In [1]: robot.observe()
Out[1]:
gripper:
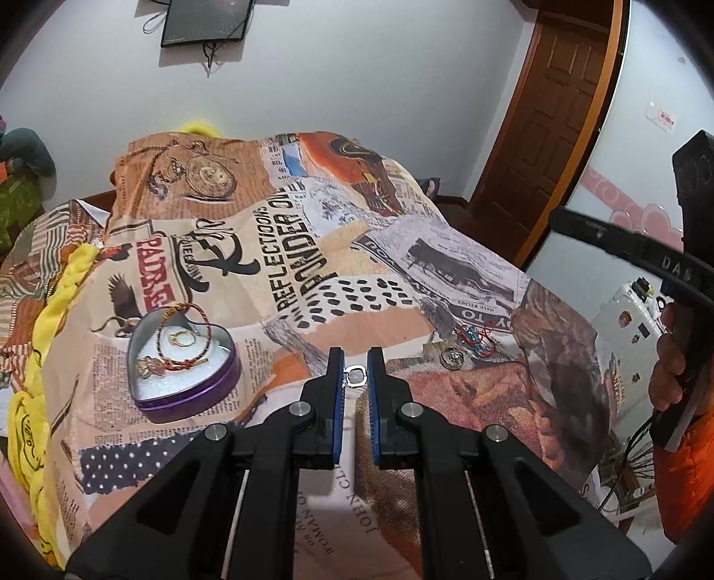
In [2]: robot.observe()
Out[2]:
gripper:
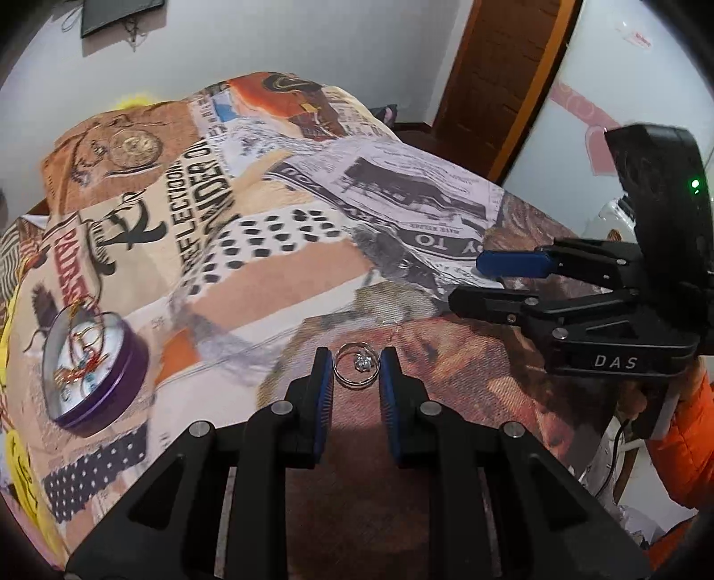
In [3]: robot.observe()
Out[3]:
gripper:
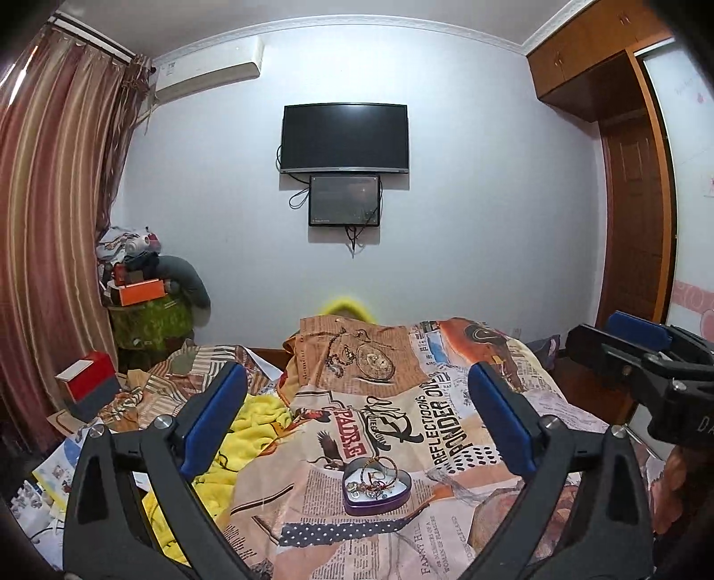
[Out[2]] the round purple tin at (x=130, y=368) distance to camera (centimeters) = 12.9
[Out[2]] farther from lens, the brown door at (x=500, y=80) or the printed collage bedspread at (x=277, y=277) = brown door
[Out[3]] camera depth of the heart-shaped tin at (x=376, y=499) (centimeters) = 28.9
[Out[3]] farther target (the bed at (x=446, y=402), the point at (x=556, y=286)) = point at (x=556, y=286)
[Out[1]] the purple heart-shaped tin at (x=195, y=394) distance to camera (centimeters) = 16.4
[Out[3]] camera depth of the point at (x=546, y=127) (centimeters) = 141.8
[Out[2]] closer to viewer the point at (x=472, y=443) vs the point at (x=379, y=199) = point at (x=472, y=443)
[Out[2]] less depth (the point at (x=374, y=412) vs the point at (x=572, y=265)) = point at (x=374, y=412)
